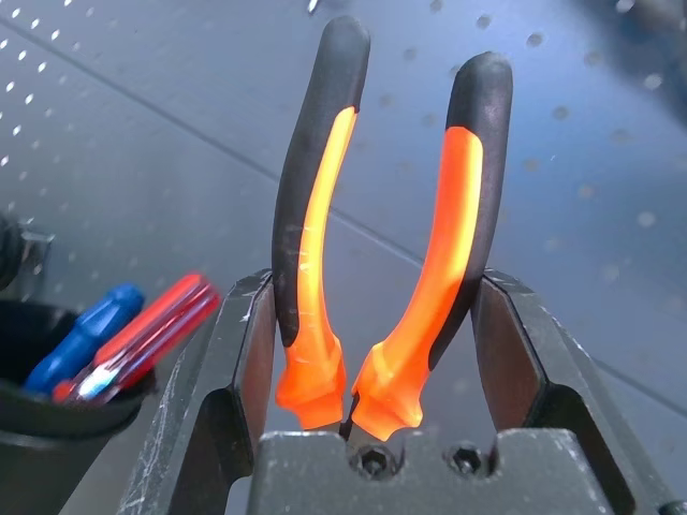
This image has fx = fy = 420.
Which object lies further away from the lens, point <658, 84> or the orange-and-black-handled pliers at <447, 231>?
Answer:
point <658, 84>
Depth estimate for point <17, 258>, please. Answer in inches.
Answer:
around 10.6in
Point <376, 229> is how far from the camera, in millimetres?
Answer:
around 211mm
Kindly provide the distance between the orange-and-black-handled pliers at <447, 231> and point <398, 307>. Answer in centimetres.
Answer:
around 9.7cm
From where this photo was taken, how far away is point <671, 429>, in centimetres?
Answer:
around 16.4cm
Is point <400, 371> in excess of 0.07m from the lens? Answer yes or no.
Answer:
yes
